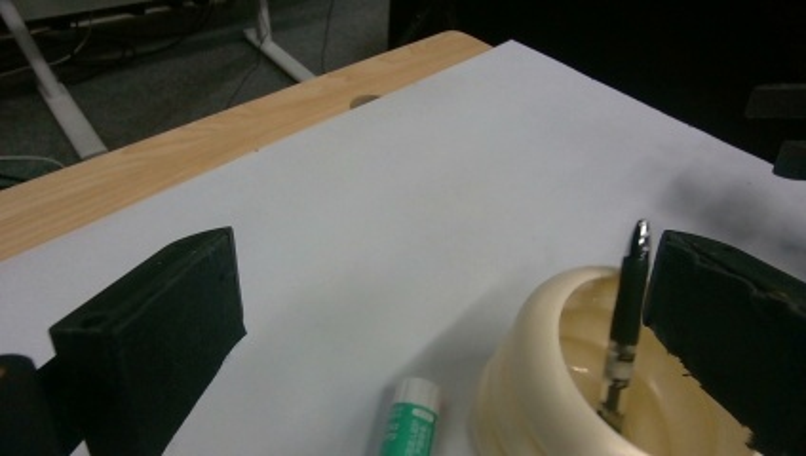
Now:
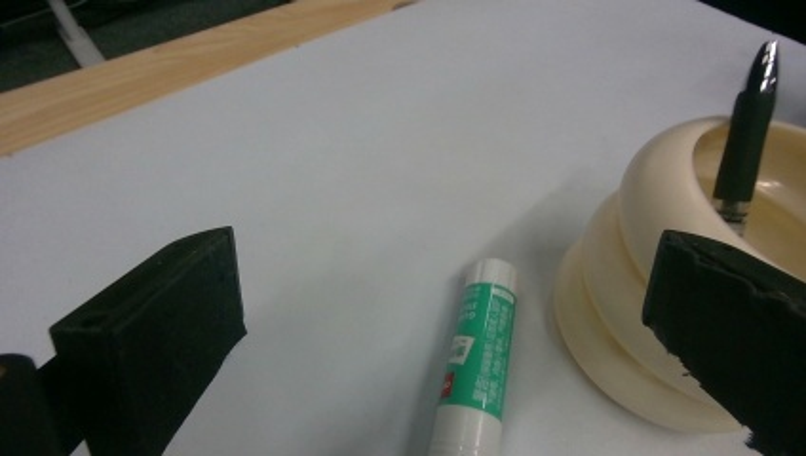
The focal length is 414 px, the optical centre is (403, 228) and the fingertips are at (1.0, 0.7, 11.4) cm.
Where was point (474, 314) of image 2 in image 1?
[395, 435]
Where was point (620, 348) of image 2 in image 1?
out of view
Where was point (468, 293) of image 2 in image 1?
[392, 412]
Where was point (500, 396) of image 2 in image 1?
out of view
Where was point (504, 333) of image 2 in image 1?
[421, 453]
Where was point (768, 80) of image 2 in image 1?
[643, 251]
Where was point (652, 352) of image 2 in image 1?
out of view
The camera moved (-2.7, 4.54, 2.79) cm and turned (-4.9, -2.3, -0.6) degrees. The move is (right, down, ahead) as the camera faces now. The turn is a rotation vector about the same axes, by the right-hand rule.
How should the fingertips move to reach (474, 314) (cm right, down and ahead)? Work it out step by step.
Same point in image 1: (395, 435)
Lens distortion: small
Without the rotation = (395, 435) rotated by (4.9, 2.3, 0.6) degrees = (410, 392)
Disparity in y = 392 - 314 = 78 px
Pixels from centre = 392 - 228 = 164 px
Depth = (focal length × move down - pixels from centre × move ahead) / disparity = (414 × 4.54 - 164 × 2.79) / 78 = (1879.56 - 457.56) / 78 = 1422 / 78 = 18.2 cm
Right of the camera = (x - centre x) × depth / focal length = (474 - 403) × 18.2 / 414 = 3.1 cm
Down from the camera = (y - centre y) × depth / focal length = (314 - 228) × 18.2 / 414 = 3.8 cm
From the fingertips = (right, down, depth) - fingertips = (3.1, 3.8, 18.2) - (1.0, 0.7, 11.4) = (2.1, 3.1, 6.8) cm
Between the fingers? no
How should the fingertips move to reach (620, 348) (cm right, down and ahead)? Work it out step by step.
Same point in image 1: out of view, so can't triangulate
Estimated depth ≈ 16.1 cm
Right of the camera = (x - centre x) × depth / focal length = (620 - 403) × 16.1 / 414 = 8.4 cm
Down from the camera = (y - centre y) × depth / focal length = (348 - 228) × 16.1 / 414 = 4.7 cm
From the fingertips = (right, down, depth) - fingertips = (8.4, 4.7, 16.1) - (1.0, 0.7, 11.4) = (7.4, 4.0, 4.7) cm
Between the fingers? no
